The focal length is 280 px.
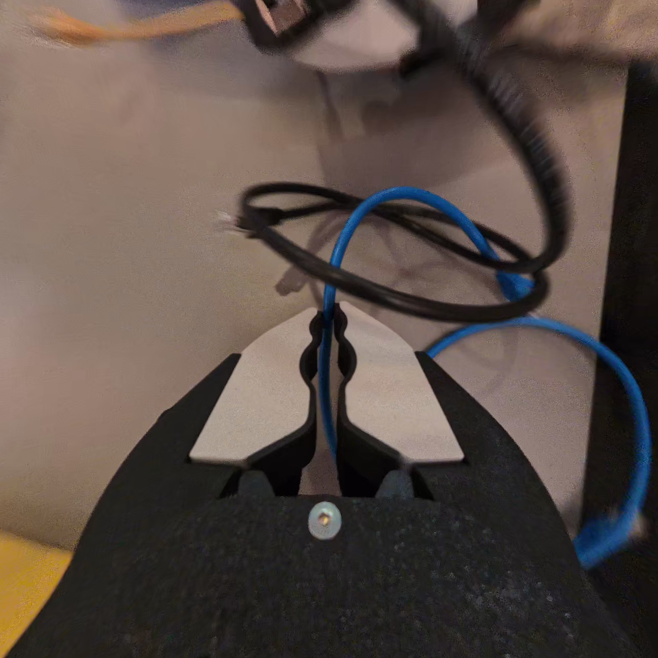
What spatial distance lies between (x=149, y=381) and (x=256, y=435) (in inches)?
7.26

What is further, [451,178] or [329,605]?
[451,178]

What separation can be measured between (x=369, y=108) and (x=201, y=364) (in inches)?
9.46

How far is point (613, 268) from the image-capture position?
0.266 meters

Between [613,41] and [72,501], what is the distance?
0.511 m

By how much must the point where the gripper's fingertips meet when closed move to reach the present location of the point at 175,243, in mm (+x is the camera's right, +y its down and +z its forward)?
(-122, -59, 79)

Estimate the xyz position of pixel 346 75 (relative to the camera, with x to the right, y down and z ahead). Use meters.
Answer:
(0.015, -0.208, 0.227)

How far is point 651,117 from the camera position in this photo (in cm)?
23.7

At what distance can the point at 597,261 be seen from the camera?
7.50 inches

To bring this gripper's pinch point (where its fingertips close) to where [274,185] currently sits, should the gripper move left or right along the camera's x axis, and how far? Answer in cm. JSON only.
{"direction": "left", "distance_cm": 4.1}

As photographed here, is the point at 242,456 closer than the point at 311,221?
Yes

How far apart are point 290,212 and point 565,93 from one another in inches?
8.85

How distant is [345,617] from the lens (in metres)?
0.039

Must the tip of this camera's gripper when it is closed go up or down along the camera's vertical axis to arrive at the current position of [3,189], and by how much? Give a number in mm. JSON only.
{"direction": "up", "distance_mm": 113}

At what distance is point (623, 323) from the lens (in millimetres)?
266

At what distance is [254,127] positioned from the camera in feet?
0.750

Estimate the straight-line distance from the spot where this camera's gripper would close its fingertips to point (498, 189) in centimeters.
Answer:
16.8

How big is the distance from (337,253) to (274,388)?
7.8 cm

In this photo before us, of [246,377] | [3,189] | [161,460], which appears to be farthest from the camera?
[3,189]

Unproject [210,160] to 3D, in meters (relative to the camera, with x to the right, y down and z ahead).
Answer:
(-0.098, -0.139, 0.228)

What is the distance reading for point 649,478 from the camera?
0.206 m

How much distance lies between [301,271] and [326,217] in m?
0.047

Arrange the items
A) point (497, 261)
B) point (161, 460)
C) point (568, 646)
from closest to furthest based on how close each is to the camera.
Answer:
point (568, 646) < point (161, 460) < point (497, 261)

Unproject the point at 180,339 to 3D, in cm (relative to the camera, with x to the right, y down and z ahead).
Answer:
(-11.4, 0.8, 21.1)

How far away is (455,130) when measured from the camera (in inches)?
8.35

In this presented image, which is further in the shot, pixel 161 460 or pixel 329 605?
pixel 161 460

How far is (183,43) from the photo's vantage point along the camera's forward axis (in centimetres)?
24.5
